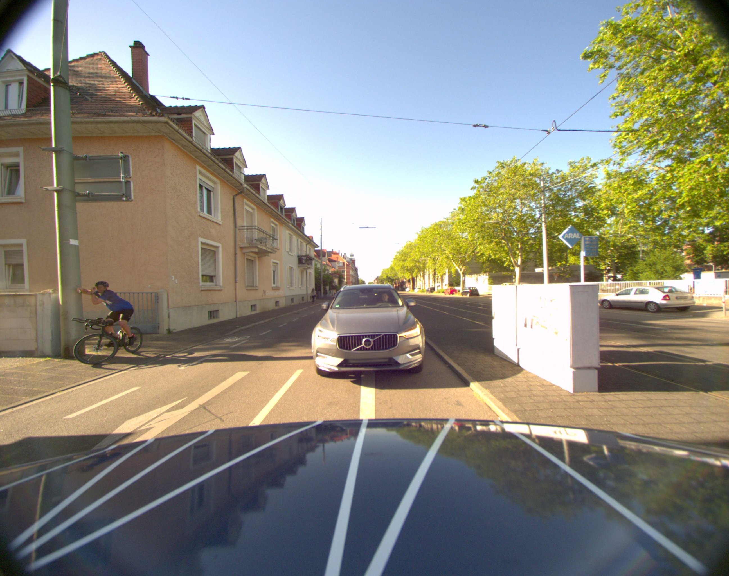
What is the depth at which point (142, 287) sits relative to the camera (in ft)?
30.3

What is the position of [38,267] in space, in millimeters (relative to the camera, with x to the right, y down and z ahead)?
(-11837, -824, 9255)

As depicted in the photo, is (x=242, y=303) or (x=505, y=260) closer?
(x=242, y=303)

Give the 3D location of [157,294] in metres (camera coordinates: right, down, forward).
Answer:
(-7.33, 0.12, 9.01)

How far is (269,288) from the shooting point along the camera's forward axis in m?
18.7

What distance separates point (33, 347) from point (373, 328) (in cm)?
780

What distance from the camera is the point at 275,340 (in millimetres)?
8757

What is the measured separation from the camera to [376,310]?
617cm

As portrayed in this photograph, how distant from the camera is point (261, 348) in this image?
25.2ft

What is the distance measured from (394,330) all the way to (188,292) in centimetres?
990

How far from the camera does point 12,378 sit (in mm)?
4956

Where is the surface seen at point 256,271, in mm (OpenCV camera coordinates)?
(-7127, -1235, 16715)

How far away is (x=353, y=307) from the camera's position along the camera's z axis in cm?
731

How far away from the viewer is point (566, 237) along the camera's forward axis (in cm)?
2358

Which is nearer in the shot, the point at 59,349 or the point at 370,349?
the point at 370,349

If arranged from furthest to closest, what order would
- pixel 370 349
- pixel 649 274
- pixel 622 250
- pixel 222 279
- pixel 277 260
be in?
pixel 622 250
pixel 649 274
pixel 277 260
pixel 222 279
pixel 370 349

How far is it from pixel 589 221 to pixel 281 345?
29.9 m

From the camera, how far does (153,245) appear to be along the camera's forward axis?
30.2 ft

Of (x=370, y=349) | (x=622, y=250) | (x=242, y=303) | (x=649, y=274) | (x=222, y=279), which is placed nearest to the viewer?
(x=370, y=349)

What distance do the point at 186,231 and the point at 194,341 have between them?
181 inches

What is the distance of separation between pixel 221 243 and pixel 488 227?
26407 mm

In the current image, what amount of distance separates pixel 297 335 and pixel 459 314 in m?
8.67

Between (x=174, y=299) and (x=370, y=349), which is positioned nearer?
(x=370, y=349)
